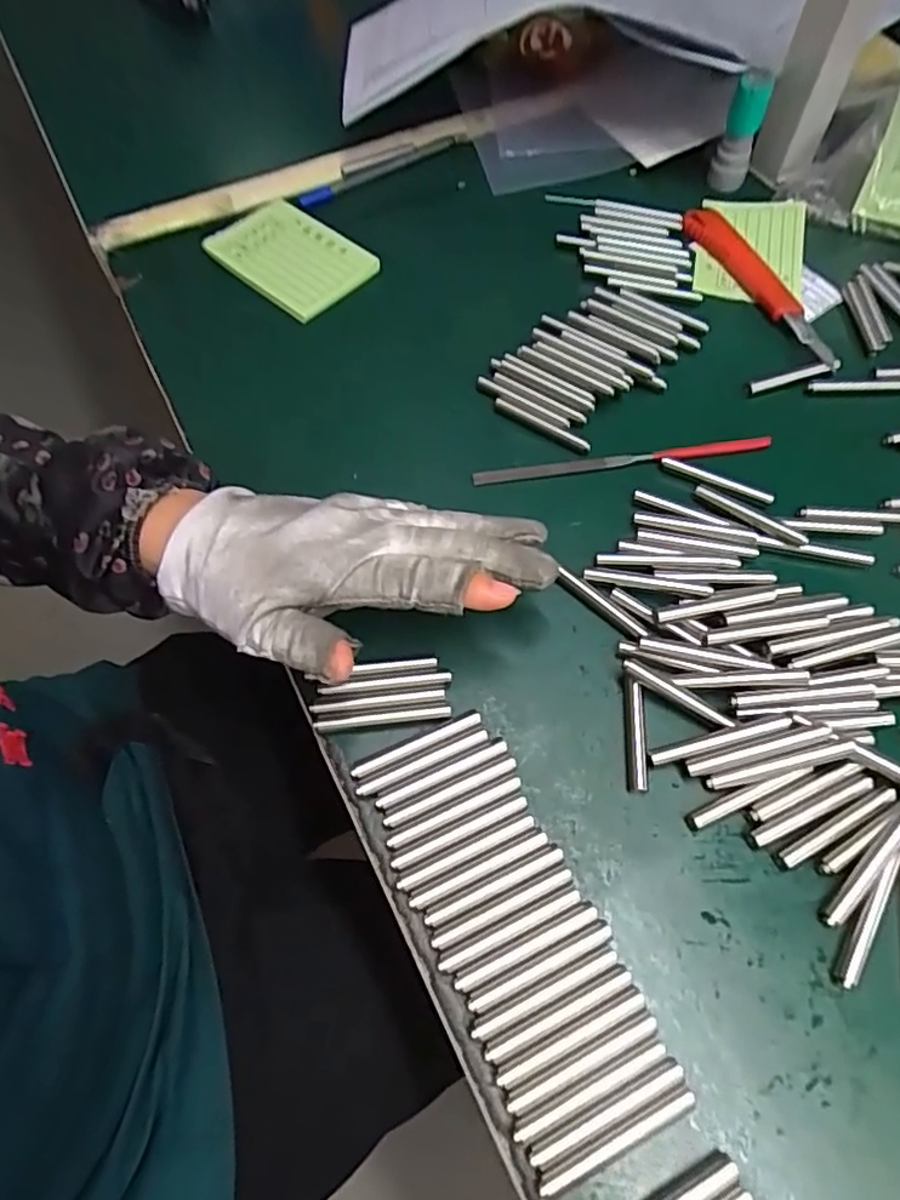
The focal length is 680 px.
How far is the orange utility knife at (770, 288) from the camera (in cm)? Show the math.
Opposite edges: (687, 211), (839, 362)
Real size across the line of sight ≈ 13.1 cm
Size in the image = √((839 − 687)² + (362 − 211)²) = 214 px
Depth = focal length × real size / size in the image = 680 × 13.1 / 214 = 41.6 cm
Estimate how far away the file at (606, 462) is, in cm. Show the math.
Opposite edges: (471, 480), (772, 441)
Real size across the line of sight ≈ 16.2 cm
Size in the image = √((772 − 471)² + (480 − 441)²) = 304 px
Depth = focal length × real size / size in the image = 680 × 16.2 / 304 = 36.2 cm
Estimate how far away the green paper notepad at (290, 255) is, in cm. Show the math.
Opposite edges: (202, 242), (380, 269)
Real size across the line of sight ≈ 11.5 cm
Size in the image = √((380 − 202)² + (269 − 242)²) = 180 px
Depth = focal length × real size / size in the image = 680 × 11.5 / 180 = 43.4 cm
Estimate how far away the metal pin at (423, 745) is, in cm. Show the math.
Opposite edges: (350, 774), (480, 716)
Real size across the line of sight ≈ 6.0 cm
Size in the image = √((480 − 350)² + (774 − 716)²) = 142 px
Depth = focal length × real size / size in the image = 680 × 6.0 / 142 = 28.7 cm
